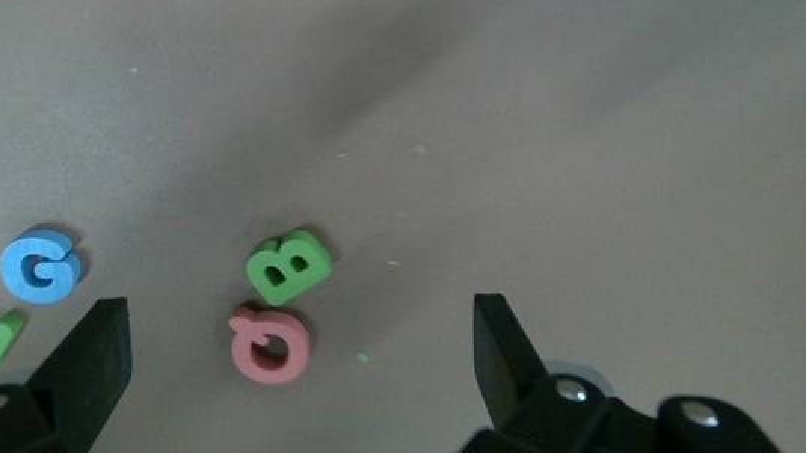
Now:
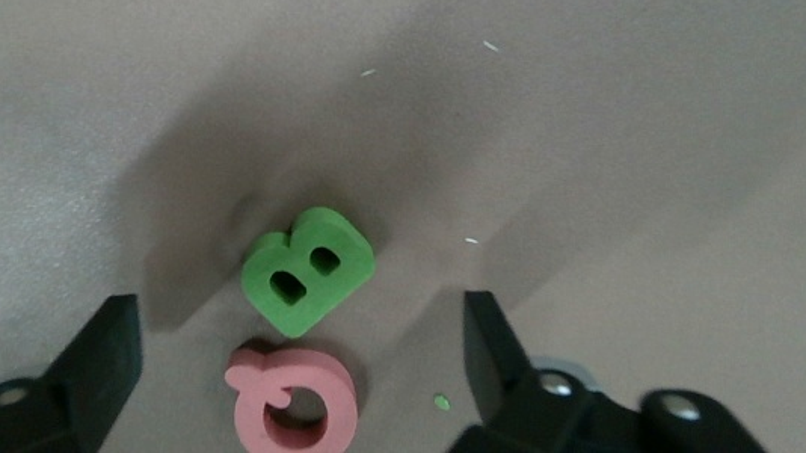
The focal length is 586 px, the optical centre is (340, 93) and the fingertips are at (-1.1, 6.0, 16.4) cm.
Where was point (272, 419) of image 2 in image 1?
[255, 351]
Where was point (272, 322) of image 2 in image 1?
[262, 294]
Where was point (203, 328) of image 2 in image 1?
[218, 291]
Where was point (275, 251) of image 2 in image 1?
[268, 254]
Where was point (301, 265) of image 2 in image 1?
[284, 264]
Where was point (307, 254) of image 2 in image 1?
[288, 258]
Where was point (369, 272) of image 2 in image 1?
[326, 274]
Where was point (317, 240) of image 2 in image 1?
[296, 251]
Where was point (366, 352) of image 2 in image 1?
[318, 320]
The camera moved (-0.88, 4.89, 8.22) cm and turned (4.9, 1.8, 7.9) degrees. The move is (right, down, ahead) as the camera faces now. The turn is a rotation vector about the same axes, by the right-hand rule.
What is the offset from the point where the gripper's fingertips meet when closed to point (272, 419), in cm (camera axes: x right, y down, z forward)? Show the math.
Same point in image 1: (255, 351)
Lens distortion: small
Without the rotation = (255, 351) rotated by (-4.9, -1.8, -7.9) degrees = (274, 426)
Disparity in y = 426 - 419 = 7 px, too small to triangulate
Estimated depth: about 16.1 cm
Right of the camera = (x - centre x) * depth / focal length = (272 - 340) * 16.1 / 586 = -1.9 cm
Down from the camera = (y - centre y) * depth / focal length = (419 - 93) * 16.1 / 586 = 9.0 cm
Offset = (right, down, depth) - fingertips = (-1.9, 9.0, 16.1) - (-1.1, 6.0, 16.4) = (-0.8, 3.0, -0.3) cm
Between the fingers? no
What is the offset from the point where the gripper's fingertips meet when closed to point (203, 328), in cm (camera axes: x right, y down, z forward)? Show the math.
Same point in image 1: (218, 291)
Lens distortion: small
Without the rotation = (218, 291) rotated by (-4.9, -1.8, -7.9) degrees = (227, 367)
Disparity in y = 367 - 328 = 39 px
Pixels from centre = 367 - 93 = 274 px
Depth = (focal length * move down - pixels from centre * move ahead) / disparity = (586 * 4.89 - 274 * 8.22) / 39 = (2865.54 - 2252.28) / 39 = 613.26 / 39 = 15.7 cm
Right of the camera = (x - centre x) * depth / focal length = (203 - 340) * 15.7 / 586 = -3.7 cm
Down from the camera = (y - centre y) * depth / focal length = (328 - 93) * 15.7 / 586 = 6.3 cm
Offset = (right, down, depth) - fingertips = (-3.7, 6.3, 15.7) - (-1.1, 6.0, 16.4) = (-2.6, 0.3, -0.7) cm
Between the fingers? maybe
